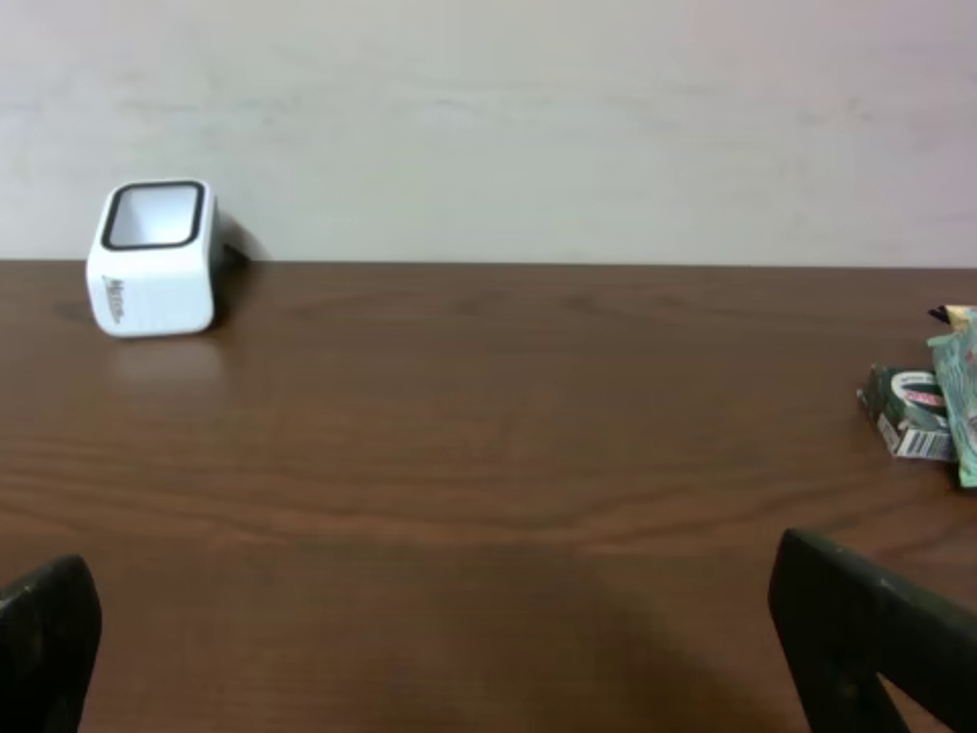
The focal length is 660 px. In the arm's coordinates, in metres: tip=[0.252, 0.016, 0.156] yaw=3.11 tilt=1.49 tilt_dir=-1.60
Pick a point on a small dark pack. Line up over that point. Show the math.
Small dark pack: pixel (900, 414)
Going straight down, the gripper lands: below the image
Offset right in the image ≈ 0.273 m
Offset up in the image ≈ 0.253 m
Image right, in the arm's axes = (cos(yaw), sin(yaw)) = (cos(3.11), sin(3.11)) = (-1.000, 0.032)
Image up, in the arm's axes = (-sin(yaw), cos(yaw)) = (-0.032, -1.000)
Move = offset right · image right + offset up · image up = 0.273 · (-1.000, 0.032) + 0.253 · (-0.032, -1.000) = (-0.281, -0.244) m
Target = tip + move = (0.252, 0.016) + (-0.281, -0.244) = (-0.029, -0.228) m
Distance to move = √((-0.281)² + (-0.244)²) = 0.372 m
Lined up to begin with (within 0.02 m)? 0.372 ≥ 0.02, so no
